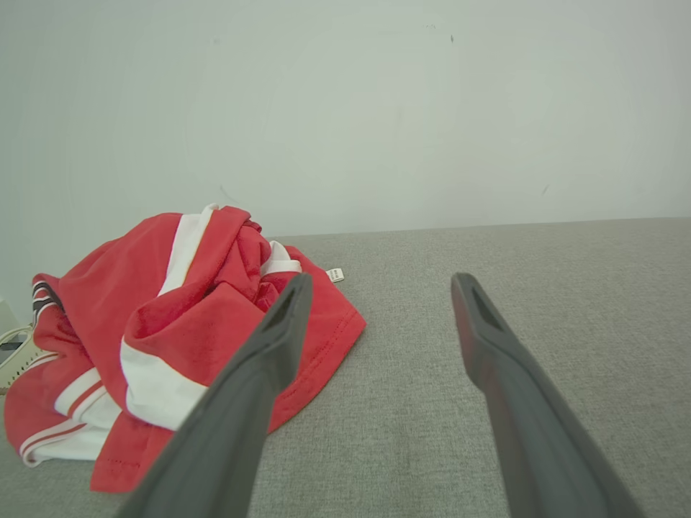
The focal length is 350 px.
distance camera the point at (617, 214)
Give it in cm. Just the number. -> 57.8
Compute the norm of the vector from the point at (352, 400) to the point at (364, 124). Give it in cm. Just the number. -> 44.4
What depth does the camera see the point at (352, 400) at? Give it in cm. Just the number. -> 21.7
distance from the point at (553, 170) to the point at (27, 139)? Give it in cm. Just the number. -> 87.8
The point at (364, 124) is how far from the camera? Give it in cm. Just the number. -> 54.5
